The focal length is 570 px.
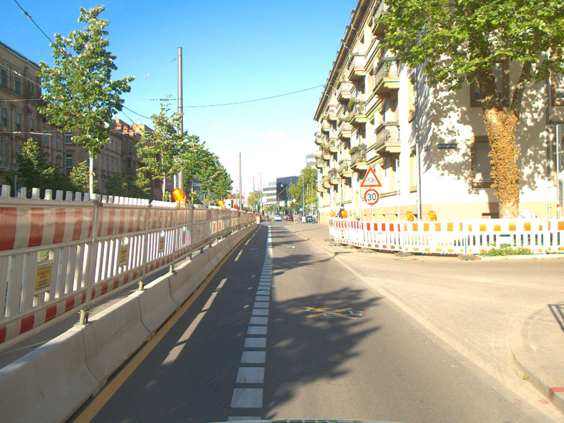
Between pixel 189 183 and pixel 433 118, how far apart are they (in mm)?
16502

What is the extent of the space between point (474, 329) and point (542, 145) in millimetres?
18563

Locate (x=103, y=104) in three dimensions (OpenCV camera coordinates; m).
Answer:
(-4.81, -2.74, 15.38)

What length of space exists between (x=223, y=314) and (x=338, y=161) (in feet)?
167

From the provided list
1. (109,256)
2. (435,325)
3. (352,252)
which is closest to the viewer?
(109,256)

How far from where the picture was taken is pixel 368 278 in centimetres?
1335

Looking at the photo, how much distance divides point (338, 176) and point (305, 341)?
52461 millimetres

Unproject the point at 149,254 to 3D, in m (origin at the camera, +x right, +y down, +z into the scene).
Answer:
(-1.73, 0.54, 7.44)

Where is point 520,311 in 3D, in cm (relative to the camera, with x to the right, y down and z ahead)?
(358, 142, 850)

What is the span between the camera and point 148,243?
7.34 meters

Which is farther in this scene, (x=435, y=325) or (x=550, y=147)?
(x=550, y=147)

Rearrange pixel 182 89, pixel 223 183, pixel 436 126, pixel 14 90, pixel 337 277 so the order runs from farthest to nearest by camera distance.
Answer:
pixel 14 90 > pixel 223 183 > pixel 182 89 > pixel 436 126 > pixel 337 277

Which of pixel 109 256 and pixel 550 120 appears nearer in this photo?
pixel 109 256

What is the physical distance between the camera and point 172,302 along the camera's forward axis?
28.2ft

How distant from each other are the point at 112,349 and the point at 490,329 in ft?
15.6

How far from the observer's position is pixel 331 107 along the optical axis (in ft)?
193

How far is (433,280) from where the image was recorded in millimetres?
12369

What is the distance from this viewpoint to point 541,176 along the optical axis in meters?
23.5

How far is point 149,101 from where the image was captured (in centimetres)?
2984

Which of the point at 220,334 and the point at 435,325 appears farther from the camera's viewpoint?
the point at 435,325

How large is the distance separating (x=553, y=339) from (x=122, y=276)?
5.01 meters

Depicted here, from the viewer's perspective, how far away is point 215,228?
1741 centimetres

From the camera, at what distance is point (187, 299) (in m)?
9.59
